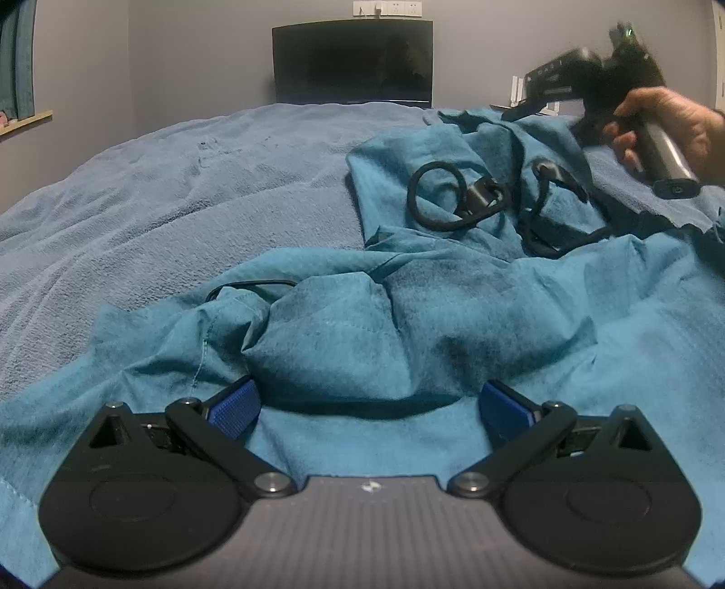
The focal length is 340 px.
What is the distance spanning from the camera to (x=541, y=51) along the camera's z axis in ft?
4.69

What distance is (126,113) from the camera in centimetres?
168.2

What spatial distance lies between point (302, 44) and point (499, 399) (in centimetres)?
212.7

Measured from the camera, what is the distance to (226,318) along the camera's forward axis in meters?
0.14

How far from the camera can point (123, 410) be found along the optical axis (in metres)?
0.08

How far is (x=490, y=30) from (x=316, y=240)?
7.019 feet

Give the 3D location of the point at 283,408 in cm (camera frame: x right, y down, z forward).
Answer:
(-3.3, 4.2, 13.4)

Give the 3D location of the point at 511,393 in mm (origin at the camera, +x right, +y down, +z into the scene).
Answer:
(55, 32, 117)

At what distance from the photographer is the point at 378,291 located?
0.16 meters

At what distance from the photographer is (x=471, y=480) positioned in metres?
0.06

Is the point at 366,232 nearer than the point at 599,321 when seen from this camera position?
No

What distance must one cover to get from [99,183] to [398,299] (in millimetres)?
500

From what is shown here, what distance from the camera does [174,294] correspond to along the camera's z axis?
160mm

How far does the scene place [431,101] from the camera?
174.1 cm

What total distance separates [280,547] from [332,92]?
208.5 cm

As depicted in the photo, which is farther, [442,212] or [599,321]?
[442,212]

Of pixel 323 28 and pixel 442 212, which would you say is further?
pixel 323 28

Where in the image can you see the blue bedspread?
(181, 181)
